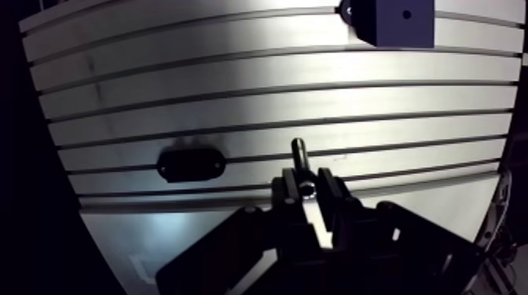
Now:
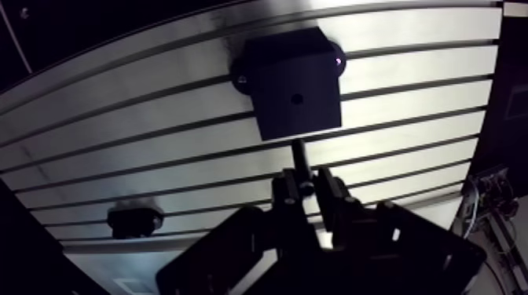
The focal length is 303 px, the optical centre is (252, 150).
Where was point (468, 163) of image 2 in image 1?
[504, 140]
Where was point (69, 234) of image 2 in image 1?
[96, 187]
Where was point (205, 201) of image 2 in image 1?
[278, 144]
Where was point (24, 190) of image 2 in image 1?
[64, 118]
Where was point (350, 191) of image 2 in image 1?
[413, 150]
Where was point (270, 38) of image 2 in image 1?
out of view
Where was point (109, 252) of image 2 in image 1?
[141, 211]
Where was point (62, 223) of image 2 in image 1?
[93, 170]
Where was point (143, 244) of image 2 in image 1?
[186, 202]
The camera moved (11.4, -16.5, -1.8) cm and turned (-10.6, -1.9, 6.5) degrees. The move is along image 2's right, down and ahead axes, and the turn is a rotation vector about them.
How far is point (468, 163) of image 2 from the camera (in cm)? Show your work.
In image 1: (504, 140)
Lens distortion: too large to triangulate
Depth by eye ≈ 39.5 cm
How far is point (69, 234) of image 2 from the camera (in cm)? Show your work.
In image 1: (96, 187)
Lens distortion: too large to triangulate
Depth by eye ≈ 50.6 cm
